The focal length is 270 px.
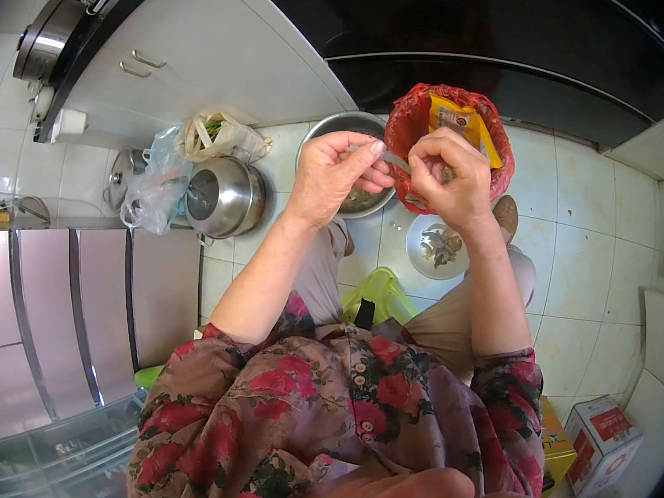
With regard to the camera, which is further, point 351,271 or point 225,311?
point 351,271

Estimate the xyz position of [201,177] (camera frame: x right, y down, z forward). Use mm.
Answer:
(-427, -241, 783)

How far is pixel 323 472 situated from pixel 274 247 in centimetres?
23.0

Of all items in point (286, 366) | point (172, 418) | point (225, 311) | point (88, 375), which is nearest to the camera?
point (172, 418)

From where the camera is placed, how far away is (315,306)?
47.8cm

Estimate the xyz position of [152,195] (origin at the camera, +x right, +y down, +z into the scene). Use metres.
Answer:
(-0.549, -0.170, 0.672)

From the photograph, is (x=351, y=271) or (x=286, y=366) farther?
(x=351, y=271)

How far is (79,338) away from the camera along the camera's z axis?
555 mm

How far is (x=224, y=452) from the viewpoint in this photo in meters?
0.157

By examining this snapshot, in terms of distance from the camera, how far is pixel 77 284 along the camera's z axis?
1.777ft

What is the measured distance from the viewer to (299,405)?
22.6 centimetres

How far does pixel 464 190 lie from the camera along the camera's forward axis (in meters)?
0.221

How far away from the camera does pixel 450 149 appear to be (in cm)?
21.3

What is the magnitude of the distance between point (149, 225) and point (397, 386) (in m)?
0.856

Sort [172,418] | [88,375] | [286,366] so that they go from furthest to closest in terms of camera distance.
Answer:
[88,375] > [286,366] > [172,418]

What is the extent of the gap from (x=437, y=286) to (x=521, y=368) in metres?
0.584

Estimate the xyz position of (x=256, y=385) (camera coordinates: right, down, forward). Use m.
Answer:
(-0.073, 0.134, 0.230)

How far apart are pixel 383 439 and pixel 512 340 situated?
0.202m

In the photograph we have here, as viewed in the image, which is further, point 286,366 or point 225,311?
point 225,311

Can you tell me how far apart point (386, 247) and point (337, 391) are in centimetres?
63.2

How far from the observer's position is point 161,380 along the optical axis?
236 millimetres

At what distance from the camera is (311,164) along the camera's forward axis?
0.256 m

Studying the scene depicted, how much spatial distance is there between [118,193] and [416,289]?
1314 mm
